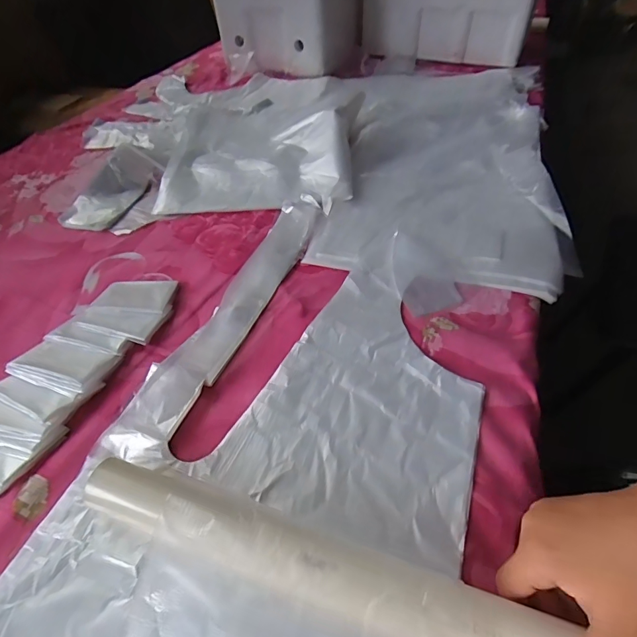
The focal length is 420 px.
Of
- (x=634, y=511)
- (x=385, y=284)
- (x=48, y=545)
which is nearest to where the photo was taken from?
(x=634, y=511)

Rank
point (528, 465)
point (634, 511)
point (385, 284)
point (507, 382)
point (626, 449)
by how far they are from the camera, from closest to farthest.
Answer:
point (634, 511)
point (528, 465)
point (507, 382)
point (385, 284)
point (626, 449)

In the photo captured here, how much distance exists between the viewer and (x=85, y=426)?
1.242ft

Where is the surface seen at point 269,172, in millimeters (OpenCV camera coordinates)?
(-75, -224, 640)

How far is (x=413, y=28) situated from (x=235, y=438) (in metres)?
1.07

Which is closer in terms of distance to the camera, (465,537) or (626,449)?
(465,537)

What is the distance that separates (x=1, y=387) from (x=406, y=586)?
385 millimetres

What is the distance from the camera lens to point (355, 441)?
36.1 centimetres

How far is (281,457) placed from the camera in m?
0.35

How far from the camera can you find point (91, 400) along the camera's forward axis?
0.40m

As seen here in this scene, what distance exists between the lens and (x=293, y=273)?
0.52 meters

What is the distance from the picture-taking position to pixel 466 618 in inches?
9.57

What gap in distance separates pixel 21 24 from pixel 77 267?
1173mm

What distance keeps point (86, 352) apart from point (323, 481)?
0.27 meters

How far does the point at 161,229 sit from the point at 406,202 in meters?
0.35

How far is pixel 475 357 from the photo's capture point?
416 mm

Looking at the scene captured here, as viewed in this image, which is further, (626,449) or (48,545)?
(626,449)

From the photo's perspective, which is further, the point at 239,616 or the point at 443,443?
the point at 443,443

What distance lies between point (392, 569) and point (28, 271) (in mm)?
530

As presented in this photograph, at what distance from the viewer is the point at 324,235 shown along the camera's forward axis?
0.55 metres

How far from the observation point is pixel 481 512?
0.32 m

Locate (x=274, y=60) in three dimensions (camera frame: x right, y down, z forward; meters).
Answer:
(-0.099, -0.577, 0.934)

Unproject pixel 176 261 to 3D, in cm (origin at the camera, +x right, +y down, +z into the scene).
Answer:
(-18.0, -7.2, 53.0)
